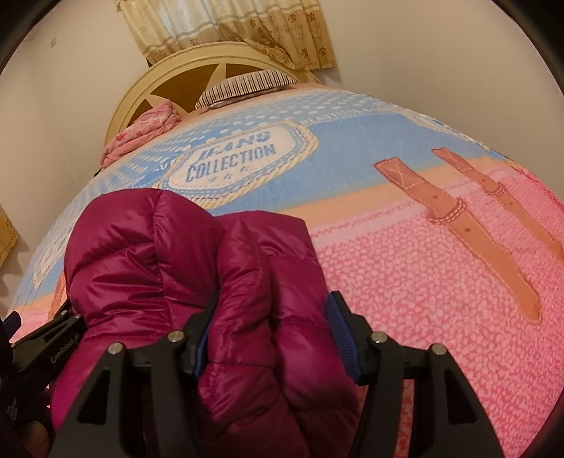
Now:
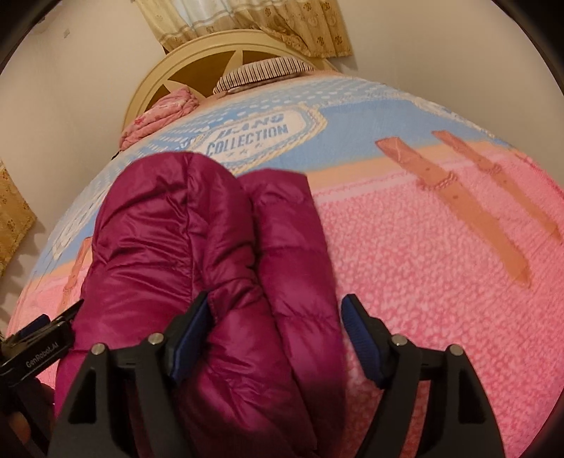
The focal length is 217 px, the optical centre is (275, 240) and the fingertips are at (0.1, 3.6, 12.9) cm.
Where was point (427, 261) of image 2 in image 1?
[446, 315]
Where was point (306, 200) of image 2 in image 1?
[310, 255]
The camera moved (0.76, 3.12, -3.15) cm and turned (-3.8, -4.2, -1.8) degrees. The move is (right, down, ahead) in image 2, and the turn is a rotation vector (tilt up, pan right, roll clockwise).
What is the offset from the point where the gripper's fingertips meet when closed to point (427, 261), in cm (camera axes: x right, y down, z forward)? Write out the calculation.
Same point in image 1: (446, 315)
Lens distortion: too large to triangulate
Estimated depth ≈ 13.1 cm
Right of the camera ≈ 11.2 cm
Down from the camera ≈ 1.6 cm
Offset = (right, down, depth) − fingertips = (11.2, 1.6, 13.1) − (0.1, 3.6, 12.9) = (11.1, -2.0, 0.2) cm
Between the fingers? no
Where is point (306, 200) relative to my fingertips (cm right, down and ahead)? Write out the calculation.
Same point in image 1: (310, 255)
Lens distortion: small
Corrected for the turn = (310, 255) rotated by (3.8, 4.2, 1.8) degrees = (326, 242)
Disparity in y = 242 − 200 = 42 px
Pixels from centre = 242 − 240 = 2 px
Depth = (focal length × move down − pixels from centre × move ahead) ÷ disparity = (217 × 3.12 − 2 × (-3.15)) ÷ 42 = (677.04 − (-6.3)) ÷ 42 = 683.34 ÷ 42 = 16.3 cm
Right of the camera = (x − centre x) × depth ÷ focal length = (306 − 275) × 16.3 ÷ 217 = 2.3 cm
Down from the camera = (y − centre y) × depth ÷ focal length = (200 − 240) × 16.3 ÷ 217 = -3.0 cm
Offset = (right, down, depth) − fingertips = (2.3, -3.0, 16.3) − (0.1, 3.6, 12.9) = (2.2, -6.6, 3.4) cm
Between the fingers? no
